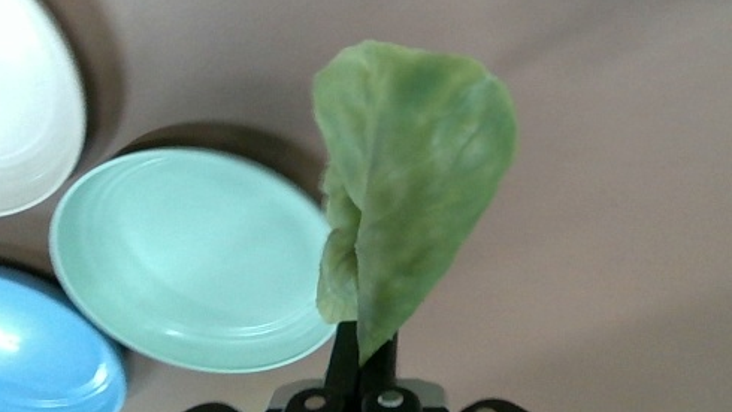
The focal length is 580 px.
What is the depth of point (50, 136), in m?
0.353
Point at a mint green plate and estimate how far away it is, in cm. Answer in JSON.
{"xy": [187, 248], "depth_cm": 39.8}
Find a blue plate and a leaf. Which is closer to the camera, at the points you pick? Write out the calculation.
Blue plate: at (21, 367), depth ~ 47.9 cm
Leaf: at (417, 123), depth ~ 14.1 cm
Compare the depths: 14.1 < 47.9
Closer: leaf
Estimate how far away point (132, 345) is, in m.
0.421
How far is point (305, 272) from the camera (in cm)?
39.2
